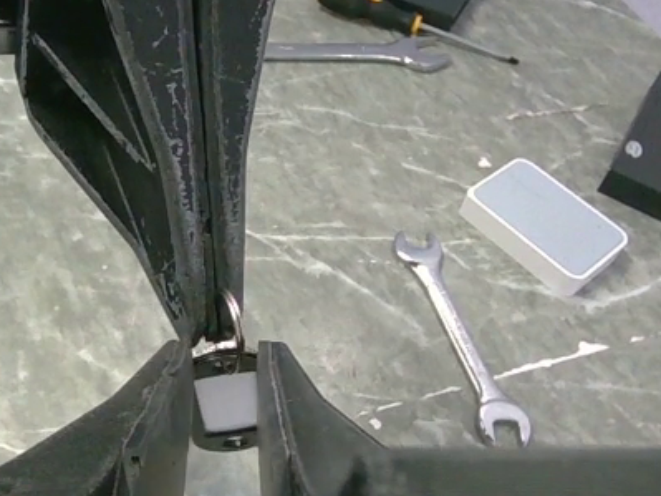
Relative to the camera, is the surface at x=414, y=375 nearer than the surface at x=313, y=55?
yes
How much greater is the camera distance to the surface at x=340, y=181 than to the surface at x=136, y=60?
432 mm
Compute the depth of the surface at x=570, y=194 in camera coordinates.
563 mm
